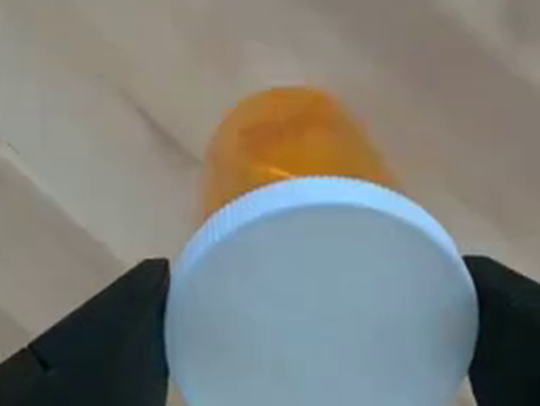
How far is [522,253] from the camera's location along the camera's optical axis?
217 millimetres

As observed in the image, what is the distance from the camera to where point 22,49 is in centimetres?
23.8

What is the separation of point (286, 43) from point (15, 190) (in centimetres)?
11.0

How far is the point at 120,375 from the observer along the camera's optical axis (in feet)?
0.25

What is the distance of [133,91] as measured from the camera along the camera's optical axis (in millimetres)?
233

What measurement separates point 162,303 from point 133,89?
0.500ft

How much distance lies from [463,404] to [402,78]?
0.354 feet

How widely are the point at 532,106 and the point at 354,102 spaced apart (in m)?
0.06

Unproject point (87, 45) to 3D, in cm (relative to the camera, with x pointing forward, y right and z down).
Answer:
(23.4, -6.3, -5.4)

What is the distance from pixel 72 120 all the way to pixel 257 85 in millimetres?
67

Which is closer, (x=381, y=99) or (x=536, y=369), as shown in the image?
(x=536, y=369)

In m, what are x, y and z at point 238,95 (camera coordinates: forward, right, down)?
(0.227, -0.010, -0.036)

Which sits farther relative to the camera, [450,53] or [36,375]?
[450,53]

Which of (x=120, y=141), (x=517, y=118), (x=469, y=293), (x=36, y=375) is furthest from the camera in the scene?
(x=120, y=141)

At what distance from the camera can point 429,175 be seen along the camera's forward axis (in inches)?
8.64

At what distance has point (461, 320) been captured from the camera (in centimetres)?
9.5

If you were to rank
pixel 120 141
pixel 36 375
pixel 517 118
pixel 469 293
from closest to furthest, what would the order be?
pixel 36 375
pixel 469 293
pixel 517 118
pixel 120 141

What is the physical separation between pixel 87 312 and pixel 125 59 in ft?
0.53

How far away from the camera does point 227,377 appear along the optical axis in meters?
0.10

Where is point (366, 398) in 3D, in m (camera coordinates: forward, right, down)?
(0.099, 0.014, 0.028)

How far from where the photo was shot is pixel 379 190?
0.297 ft

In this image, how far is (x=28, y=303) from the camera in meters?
0.25

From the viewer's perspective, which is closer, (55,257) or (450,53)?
(450,53)
